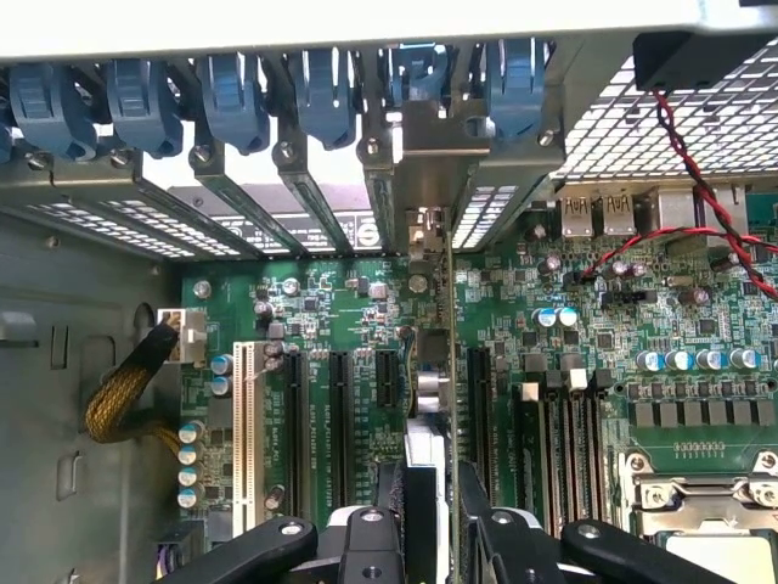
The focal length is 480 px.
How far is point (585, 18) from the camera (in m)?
0.07
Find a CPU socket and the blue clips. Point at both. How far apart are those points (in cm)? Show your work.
CPU socket: at (705, 511), depth: about 20.0 cm
Blue clips: at (230, 93), depth: about 9.9 cm
Offset in the image plane: about 21.4 cm
Depth offset = 20.0 - 9.9 = 10.1 cm
Total distance = sqrt(offset in the image plane^2 + depth offset^2) = sqrt(21.4^2 + 10.1^2) = 23.7 cm
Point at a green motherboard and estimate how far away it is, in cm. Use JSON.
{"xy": [584, 365], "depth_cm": 21.2}
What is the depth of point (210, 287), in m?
0.22
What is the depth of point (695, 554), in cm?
19.7
